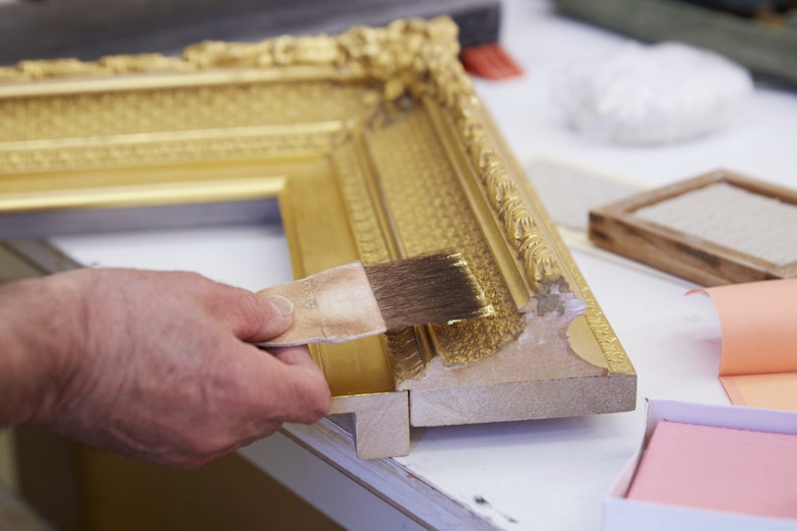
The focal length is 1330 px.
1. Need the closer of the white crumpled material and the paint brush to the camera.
paint brush
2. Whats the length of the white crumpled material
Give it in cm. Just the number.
14.6
